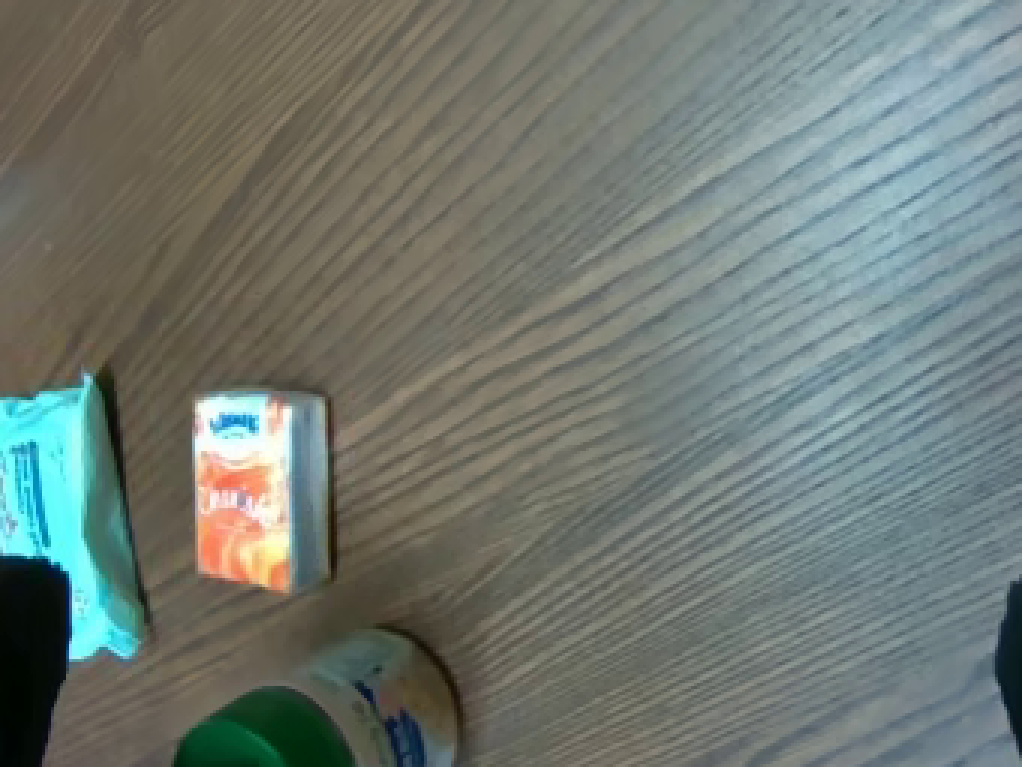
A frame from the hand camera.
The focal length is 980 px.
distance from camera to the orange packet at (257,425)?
38.2cm
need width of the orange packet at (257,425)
5.5cm
